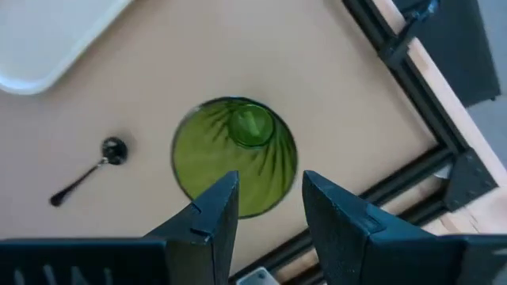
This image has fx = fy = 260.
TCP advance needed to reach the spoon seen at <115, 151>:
8.5 inches.
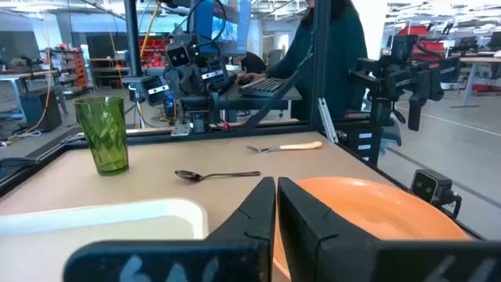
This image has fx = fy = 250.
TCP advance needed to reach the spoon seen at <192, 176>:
13.8 inches.
